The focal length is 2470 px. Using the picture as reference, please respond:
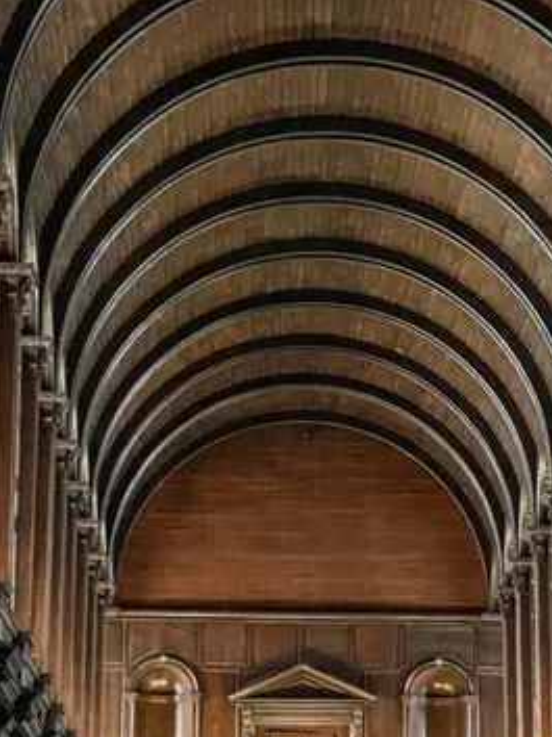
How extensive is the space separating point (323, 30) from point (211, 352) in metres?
13.0

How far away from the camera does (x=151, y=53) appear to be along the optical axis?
1268 inches

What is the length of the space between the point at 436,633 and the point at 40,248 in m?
19.2

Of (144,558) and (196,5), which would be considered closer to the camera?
(196,5)

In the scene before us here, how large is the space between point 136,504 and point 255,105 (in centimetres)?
1444

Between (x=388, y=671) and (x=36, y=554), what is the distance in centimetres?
1659

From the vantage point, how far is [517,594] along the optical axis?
45.4m

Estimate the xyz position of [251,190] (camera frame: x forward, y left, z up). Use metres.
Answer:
(39.12, 0.39, 2.82)

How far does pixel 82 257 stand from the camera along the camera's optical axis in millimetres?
35325

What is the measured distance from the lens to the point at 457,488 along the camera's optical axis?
49.5 m

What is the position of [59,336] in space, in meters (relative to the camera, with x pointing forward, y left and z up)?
(35.43, 3.10, 0.46)

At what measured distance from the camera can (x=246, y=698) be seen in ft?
157

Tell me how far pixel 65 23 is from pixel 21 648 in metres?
7.37

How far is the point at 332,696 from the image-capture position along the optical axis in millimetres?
48100

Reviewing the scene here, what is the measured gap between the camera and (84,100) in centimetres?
3158

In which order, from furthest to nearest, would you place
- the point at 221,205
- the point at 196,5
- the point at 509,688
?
1. the point at 509,688
2. the point at 221,205
3. the point at 196,5

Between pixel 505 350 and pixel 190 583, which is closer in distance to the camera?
pixel 505 350

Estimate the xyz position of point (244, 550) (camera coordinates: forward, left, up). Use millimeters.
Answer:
(49183, 624, -3637)

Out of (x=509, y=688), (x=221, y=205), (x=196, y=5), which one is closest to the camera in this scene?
(x=196, y=5)

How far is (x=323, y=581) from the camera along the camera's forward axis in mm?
49029

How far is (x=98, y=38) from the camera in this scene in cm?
3019

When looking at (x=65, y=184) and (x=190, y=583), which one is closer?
(x=65, y=184)

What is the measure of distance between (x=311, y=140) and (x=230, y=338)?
31.6 feet
